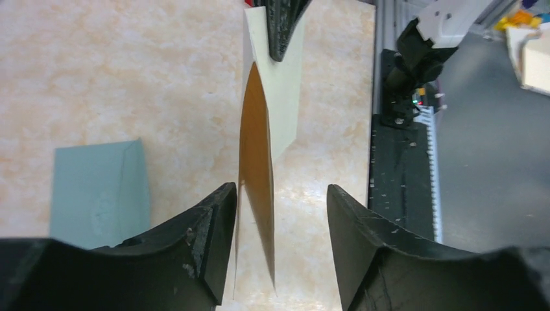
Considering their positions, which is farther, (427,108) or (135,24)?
(427,108)

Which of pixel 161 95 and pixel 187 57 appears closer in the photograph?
pixel 161 95

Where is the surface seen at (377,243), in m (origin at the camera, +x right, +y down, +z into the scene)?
(0.026, 0.024, 0.074)

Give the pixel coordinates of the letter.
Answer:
(257, 149)

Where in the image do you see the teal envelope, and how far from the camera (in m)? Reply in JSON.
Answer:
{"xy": [96, 187], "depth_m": 0.399}

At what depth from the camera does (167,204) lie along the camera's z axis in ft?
1.342

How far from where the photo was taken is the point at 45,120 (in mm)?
425

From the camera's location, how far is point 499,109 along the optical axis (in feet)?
2.019

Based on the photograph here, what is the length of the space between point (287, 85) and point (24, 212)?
0.395 meters

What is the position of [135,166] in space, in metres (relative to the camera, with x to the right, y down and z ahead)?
(-0.217, 0.017, 0.421)

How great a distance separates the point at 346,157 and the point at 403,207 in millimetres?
127

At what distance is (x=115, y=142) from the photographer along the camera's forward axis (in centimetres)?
43.0

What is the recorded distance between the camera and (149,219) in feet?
1.297

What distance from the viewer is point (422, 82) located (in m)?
0.502

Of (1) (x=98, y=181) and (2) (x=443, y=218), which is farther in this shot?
(2) (x=443, y=218)

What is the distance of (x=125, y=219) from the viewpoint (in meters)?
0.390

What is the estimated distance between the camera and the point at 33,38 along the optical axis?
0.478 m

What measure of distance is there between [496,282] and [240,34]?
60.4cm
